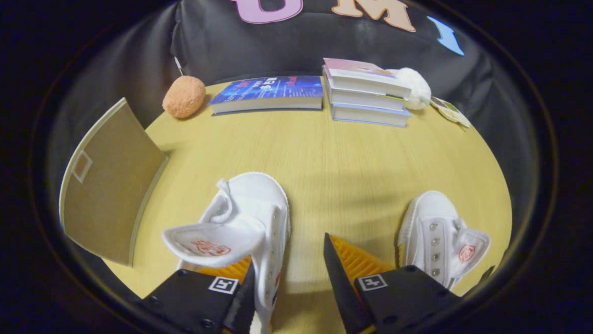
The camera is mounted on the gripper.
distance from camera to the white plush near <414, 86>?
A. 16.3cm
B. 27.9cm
B
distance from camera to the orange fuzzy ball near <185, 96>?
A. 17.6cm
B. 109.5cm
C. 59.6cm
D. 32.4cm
D
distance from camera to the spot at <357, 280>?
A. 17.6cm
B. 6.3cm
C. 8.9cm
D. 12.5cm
B
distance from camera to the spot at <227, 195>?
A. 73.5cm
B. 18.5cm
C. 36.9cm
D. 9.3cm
B
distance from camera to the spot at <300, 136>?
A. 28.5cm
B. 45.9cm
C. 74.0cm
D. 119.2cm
A
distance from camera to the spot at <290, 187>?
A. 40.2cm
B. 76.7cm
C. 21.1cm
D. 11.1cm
C
